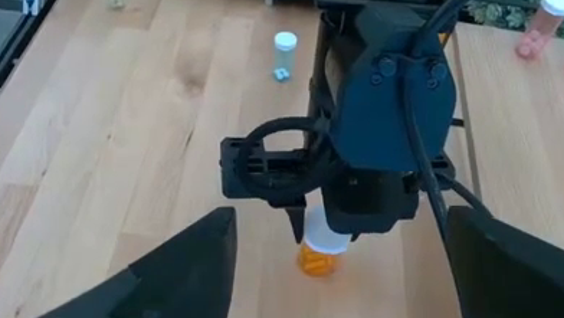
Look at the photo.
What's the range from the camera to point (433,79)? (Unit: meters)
0.217m.
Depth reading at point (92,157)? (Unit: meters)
0.508m.
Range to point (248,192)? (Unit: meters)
0.335m.
